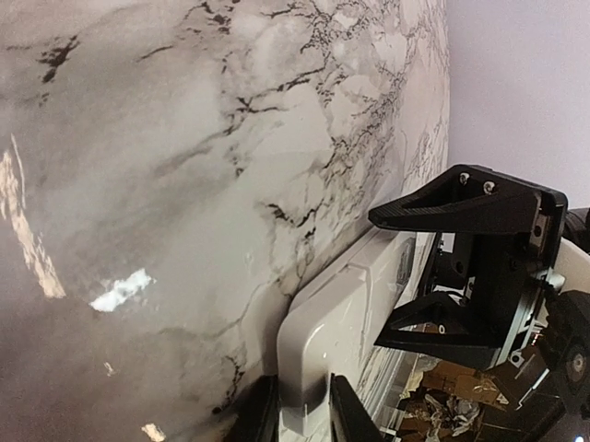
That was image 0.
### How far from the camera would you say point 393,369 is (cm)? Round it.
Its depth is about 38 centimetres.

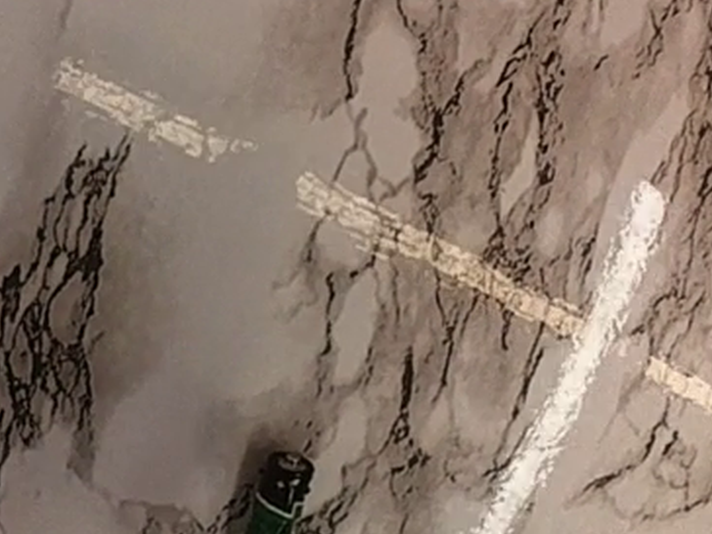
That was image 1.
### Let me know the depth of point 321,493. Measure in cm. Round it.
14 centimetres or so.

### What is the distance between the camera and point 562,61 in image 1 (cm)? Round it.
Estimated at 14 centimetres.

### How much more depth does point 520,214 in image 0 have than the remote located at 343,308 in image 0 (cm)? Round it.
It's 2 centimetres deeper.

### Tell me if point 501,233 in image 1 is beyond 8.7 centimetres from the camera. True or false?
true

